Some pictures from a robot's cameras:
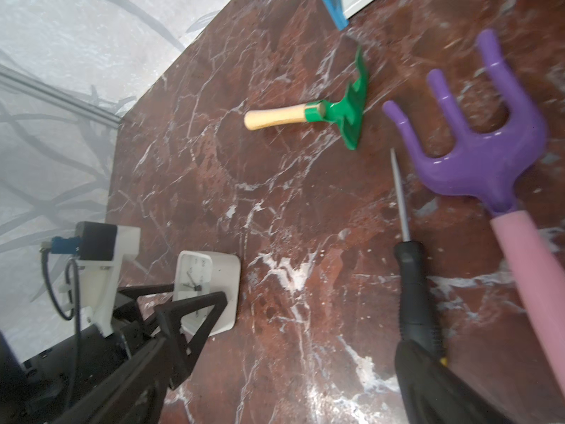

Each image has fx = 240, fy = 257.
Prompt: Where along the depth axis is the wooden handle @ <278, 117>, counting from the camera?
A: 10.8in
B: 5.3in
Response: A

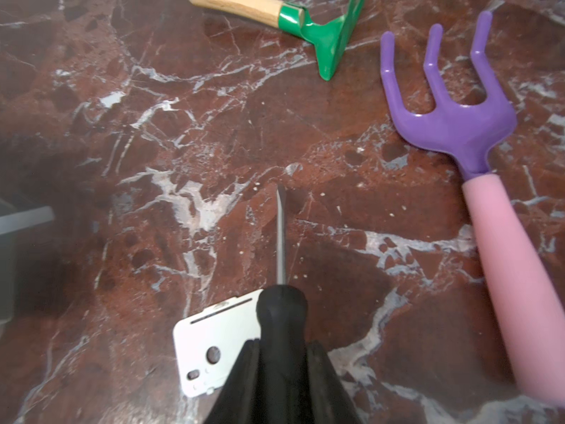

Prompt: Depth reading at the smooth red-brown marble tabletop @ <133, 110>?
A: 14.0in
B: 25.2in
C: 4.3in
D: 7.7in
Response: D

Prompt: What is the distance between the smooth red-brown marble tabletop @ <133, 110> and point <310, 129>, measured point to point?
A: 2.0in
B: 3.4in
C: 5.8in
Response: C

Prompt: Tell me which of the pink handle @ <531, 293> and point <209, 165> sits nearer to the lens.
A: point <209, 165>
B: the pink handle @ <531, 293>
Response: B

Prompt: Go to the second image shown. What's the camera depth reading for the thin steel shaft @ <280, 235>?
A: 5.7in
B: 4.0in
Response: A

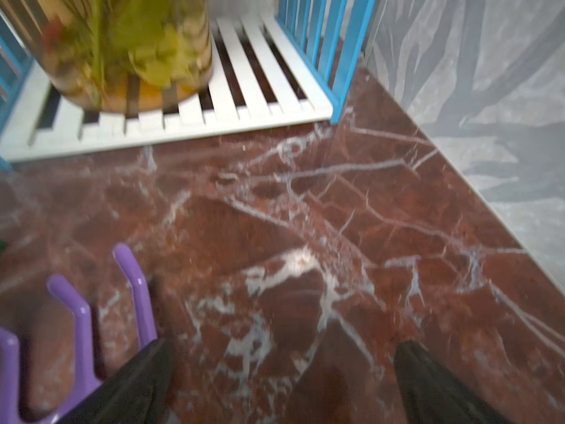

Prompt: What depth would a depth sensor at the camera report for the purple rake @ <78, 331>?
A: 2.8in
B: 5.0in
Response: B

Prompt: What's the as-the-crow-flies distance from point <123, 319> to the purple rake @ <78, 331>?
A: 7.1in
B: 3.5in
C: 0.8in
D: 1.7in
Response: C

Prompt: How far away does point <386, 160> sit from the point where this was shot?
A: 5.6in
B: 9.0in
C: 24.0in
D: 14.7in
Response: B

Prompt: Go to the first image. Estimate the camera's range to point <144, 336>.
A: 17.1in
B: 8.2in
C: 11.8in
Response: B

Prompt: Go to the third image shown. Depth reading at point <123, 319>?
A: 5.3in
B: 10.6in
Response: A

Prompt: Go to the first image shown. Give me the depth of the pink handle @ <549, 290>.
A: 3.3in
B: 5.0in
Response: B

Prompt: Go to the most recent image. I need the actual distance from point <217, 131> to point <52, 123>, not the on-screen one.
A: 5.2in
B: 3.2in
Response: A

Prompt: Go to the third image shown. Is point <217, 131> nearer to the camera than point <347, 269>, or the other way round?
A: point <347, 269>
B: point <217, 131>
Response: A

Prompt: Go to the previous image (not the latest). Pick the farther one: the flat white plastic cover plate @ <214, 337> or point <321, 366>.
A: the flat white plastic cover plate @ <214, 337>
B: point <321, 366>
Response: A

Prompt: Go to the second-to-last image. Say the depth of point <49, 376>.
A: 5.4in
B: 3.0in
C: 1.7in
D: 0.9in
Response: A

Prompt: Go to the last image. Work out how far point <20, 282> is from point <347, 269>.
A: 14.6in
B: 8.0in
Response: B

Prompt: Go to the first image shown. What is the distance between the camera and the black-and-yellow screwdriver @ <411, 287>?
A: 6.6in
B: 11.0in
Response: A

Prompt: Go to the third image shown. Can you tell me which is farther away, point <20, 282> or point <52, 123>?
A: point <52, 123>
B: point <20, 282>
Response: A

